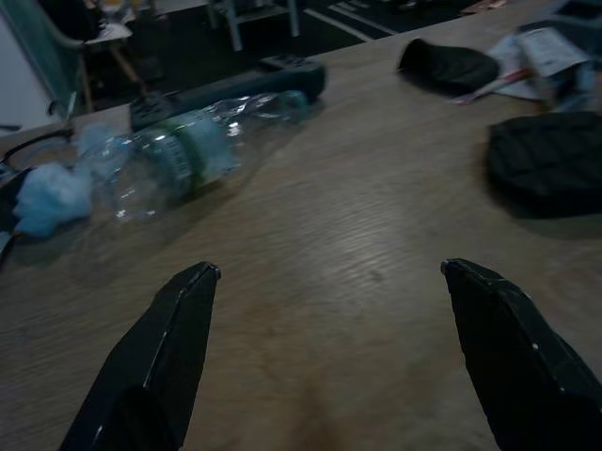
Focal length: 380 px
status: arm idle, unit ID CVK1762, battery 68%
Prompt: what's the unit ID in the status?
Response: CVK1762

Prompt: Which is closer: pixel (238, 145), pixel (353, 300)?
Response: Pixel (353, 300) is nearer.

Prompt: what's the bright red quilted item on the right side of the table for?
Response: The quilted item on the right is black or very dark, not bright red, and its use isn't clear from the photo.

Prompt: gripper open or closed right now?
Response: open

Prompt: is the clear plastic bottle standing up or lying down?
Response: lying on its side

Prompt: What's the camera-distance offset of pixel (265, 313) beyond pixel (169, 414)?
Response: Around 5.9 inches deeper.

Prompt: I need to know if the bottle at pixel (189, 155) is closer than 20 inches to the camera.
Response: Yes.

